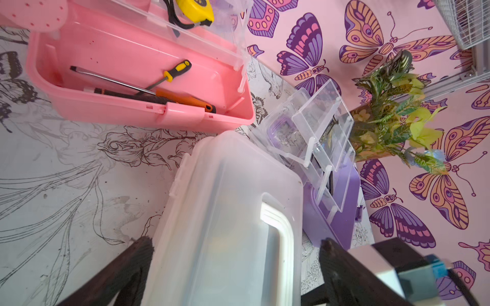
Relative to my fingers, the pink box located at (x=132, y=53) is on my left.
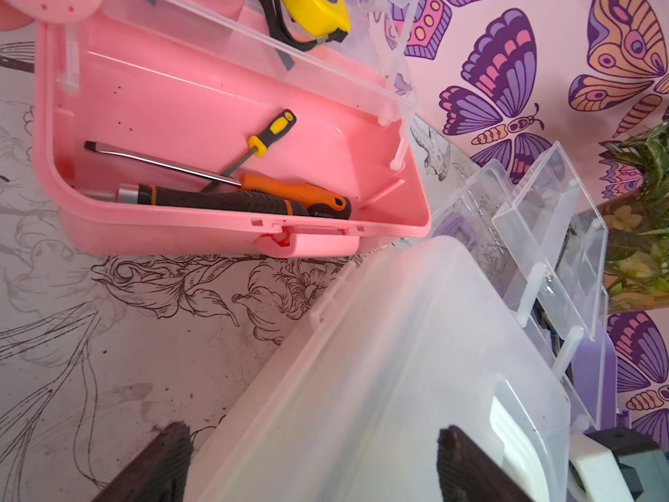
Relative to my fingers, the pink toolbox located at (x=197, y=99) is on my left.
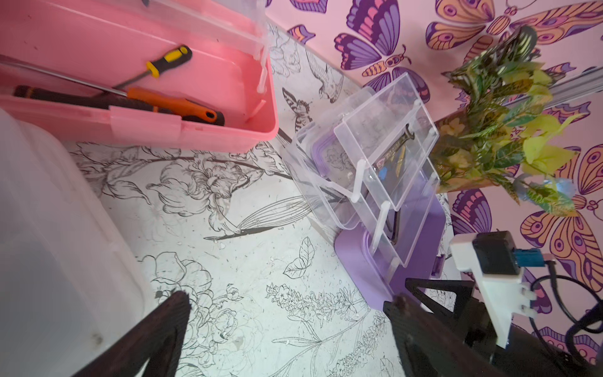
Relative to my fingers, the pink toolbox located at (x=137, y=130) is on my left.
